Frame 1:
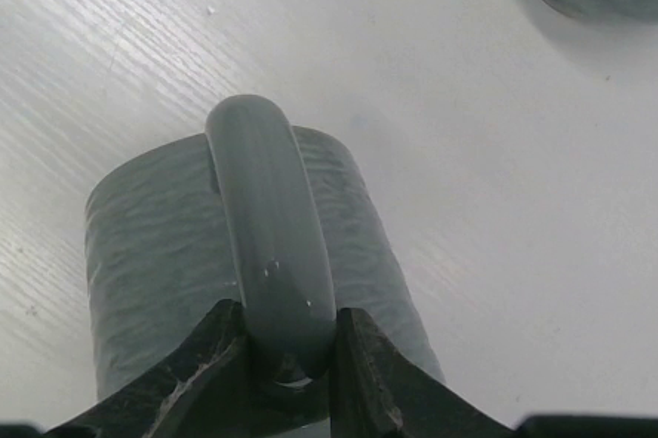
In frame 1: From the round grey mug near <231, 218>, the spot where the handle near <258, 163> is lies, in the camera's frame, 0.005 m right, 0.011 m up and 0.003 m forward.
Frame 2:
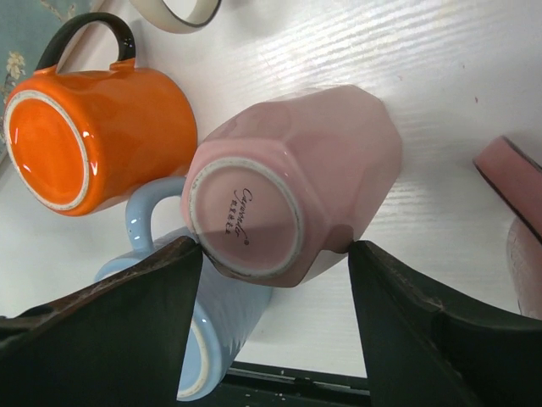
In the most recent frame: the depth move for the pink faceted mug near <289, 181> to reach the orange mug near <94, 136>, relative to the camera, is farther
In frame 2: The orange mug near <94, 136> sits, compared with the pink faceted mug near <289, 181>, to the left in the photo.
